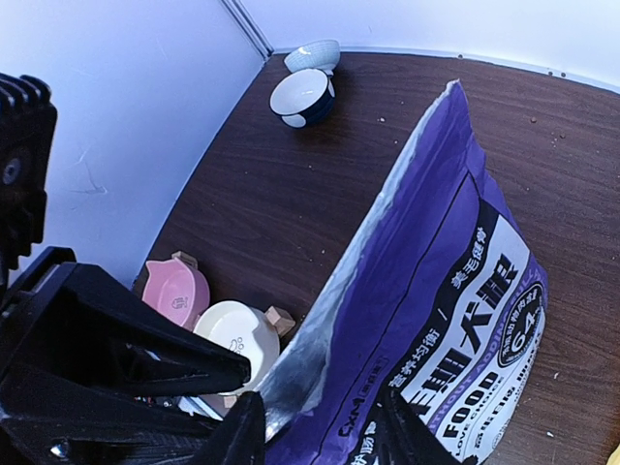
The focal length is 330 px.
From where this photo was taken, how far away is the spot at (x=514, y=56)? 456mm.
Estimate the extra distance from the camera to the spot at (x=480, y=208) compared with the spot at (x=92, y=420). 81mm.
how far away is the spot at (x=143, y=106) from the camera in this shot 577mm.
